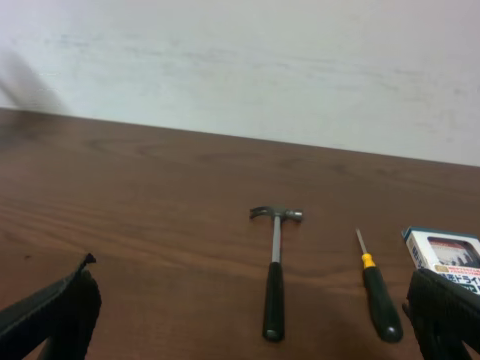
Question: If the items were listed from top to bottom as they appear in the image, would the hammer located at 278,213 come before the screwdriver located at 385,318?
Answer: Yes

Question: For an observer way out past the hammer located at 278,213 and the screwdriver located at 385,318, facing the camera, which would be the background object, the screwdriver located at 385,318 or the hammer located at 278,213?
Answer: The screwdriver

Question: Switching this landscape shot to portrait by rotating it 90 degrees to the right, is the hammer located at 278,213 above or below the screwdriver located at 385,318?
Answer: Above

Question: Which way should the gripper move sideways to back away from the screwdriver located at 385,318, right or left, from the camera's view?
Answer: Left

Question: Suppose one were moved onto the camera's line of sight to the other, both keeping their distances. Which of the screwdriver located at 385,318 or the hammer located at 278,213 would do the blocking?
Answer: The screwdriver

